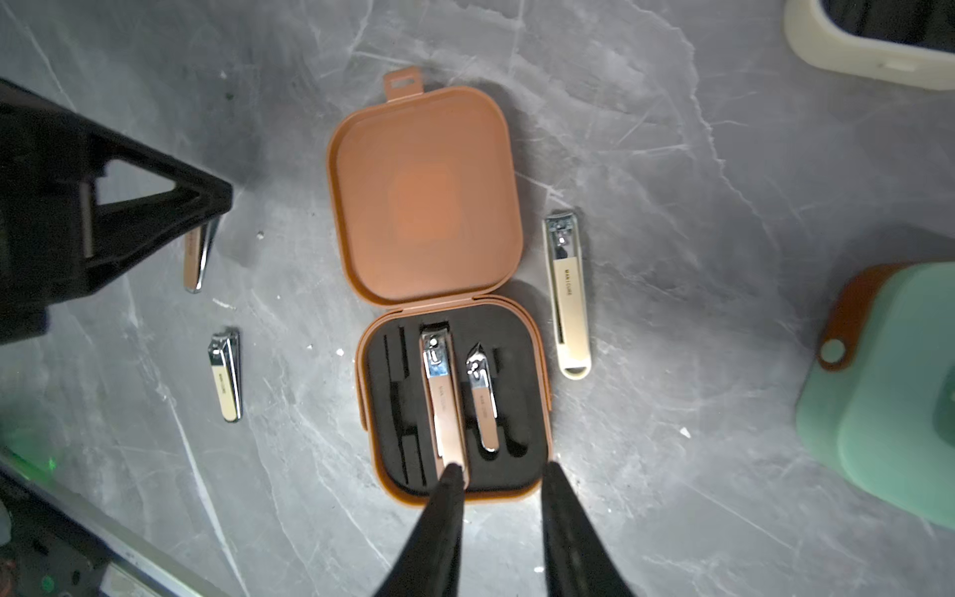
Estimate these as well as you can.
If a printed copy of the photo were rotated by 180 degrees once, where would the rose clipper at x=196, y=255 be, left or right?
right
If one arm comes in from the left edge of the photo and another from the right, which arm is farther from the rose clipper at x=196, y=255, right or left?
right
